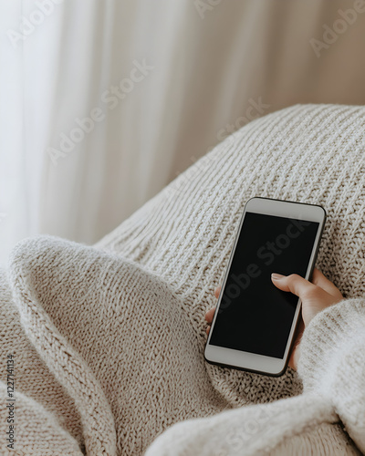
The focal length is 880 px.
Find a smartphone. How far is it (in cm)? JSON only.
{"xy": [254, 291], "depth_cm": 70.8}
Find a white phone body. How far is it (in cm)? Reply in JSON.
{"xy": [312, 237], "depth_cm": 70.5}
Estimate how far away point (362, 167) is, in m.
0.725
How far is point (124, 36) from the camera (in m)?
0.948
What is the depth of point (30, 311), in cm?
64.2
